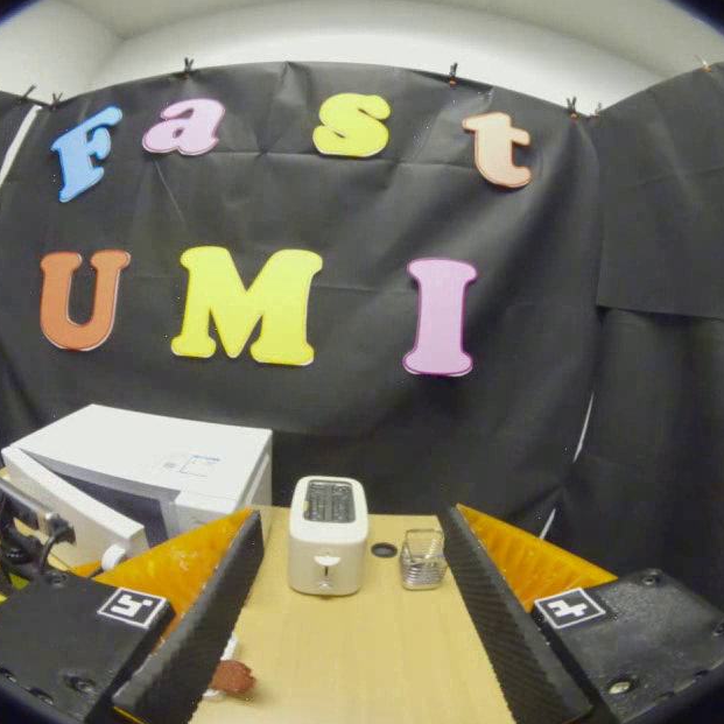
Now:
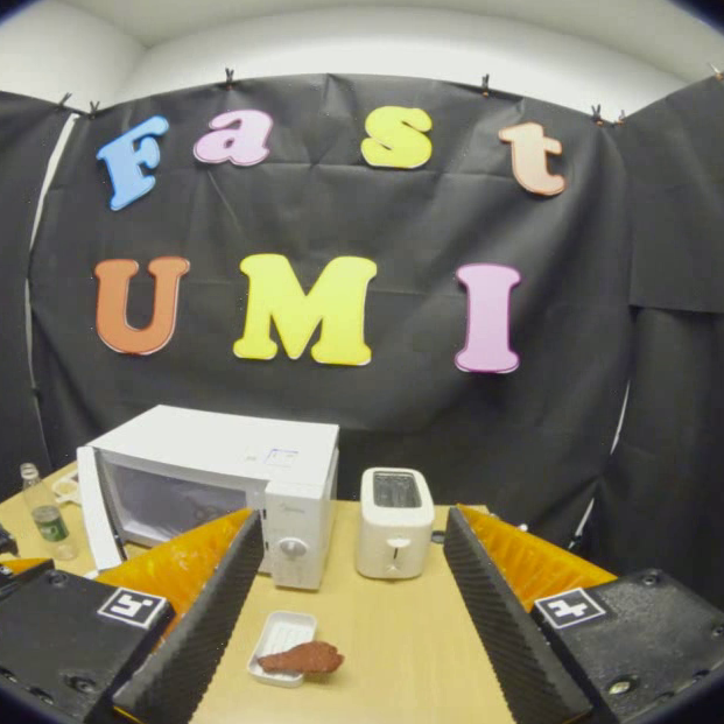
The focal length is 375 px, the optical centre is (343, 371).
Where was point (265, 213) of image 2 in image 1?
[209, 204]
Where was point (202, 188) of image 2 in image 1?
[148, 178]
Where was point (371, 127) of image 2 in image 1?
[325, 114]
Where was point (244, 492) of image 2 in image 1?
[158, 502]
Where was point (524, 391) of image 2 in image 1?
[480, 395]
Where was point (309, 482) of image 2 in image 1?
[222, 494]
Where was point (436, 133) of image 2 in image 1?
[394, 121]
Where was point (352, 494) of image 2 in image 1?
[286, 504]
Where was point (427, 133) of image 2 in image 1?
[384, 121]
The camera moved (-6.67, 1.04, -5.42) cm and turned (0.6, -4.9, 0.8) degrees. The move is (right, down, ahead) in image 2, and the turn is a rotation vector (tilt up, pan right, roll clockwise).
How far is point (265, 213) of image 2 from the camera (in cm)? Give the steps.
Match in image 1: (209, 204)
Lens distortion: too large to triangulate
Depth by eye ~ 90.4 cm
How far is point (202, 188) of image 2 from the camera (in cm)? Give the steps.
Match in image 1: (148, 178)
Lens distortion: too large to triangulate
Depth by eye ~ 85.6 cm
